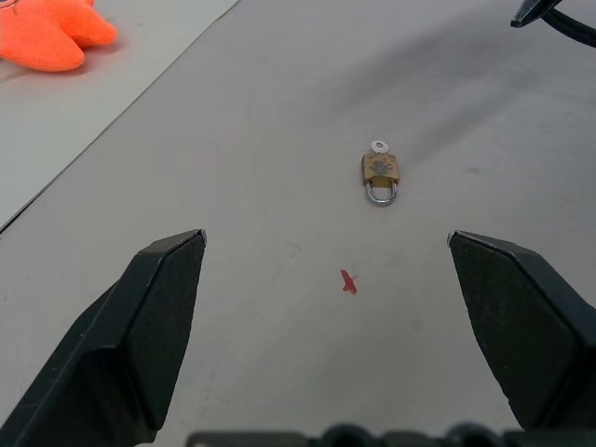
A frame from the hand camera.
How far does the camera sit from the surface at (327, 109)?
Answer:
About 28.3cm
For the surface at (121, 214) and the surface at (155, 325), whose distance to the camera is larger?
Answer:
The surface at (121, 214)
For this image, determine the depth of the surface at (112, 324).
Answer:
About 6.2cm
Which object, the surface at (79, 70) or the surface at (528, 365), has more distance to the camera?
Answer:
The surface at (79, 70)
